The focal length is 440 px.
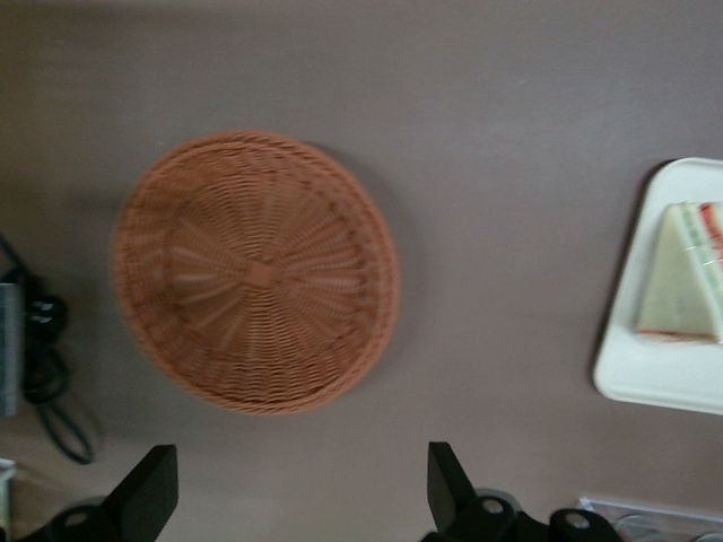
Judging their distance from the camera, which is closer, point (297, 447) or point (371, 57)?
point (371, 57)

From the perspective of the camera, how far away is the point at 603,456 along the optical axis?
517mm

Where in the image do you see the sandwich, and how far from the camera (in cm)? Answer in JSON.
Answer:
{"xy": [684, 273], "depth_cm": 45.2}

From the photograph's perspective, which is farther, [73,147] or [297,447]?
[297,447]

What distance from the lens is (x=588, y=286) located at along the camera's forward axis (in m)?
0.467

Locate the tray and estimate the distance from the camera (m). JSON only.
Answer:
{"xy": [661, 384], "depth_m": 0.487}

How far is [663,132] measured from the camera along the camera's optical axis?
42.4cm

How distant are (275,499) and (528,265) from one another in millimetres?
432

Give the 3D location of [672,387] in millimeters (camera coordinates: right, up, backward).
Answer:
(345, -125, -487)

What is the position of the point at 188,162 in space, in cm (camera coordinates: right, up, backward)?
(-17.1, 11.1, -42.4)

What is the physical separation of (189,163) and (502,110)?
0.311 metres

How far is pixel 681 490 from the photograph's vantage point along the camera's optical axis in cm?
52.1

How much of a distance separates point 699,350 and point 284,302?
0.457 m

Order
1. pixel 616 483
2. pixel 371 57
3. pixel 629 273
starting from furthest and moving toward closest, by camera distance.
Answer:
pixel 616 483 > pixel 629 273 > pixel 371 57

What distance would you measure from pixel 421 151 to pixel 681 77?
0.821 feet

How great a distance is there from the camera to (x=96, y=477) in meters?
0.579

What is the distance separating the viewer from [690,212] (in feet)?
1.433

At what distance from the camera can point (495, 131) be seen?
435 millimetres

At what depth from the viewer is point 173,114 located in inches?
17.89
